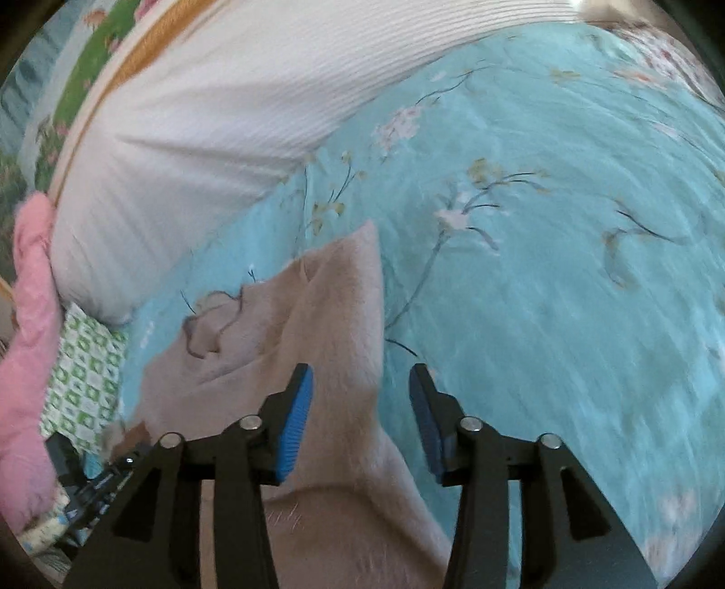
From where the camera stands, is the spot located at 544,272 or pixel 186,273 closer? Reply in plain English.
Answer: Looks like the spot located at 544,272.
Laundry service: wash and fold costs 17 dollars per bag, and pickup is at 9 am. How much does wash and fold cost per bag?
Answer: Wash and fold costs 17 dollars per bag.
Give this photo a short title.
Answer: Robot gripper above a crumpled garment
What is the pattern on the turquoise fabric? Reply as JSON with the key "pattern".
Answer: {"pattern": "flowers and branches"}
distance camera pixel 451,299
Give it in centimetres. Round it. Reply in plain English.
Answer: Depth: 15 cm.
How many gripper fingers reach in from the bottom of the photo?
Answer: Two gripper fingers
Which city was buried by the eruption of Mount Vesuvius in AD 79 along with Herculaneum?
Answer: Pompeii was buried by the eruption along with Herculaneum.
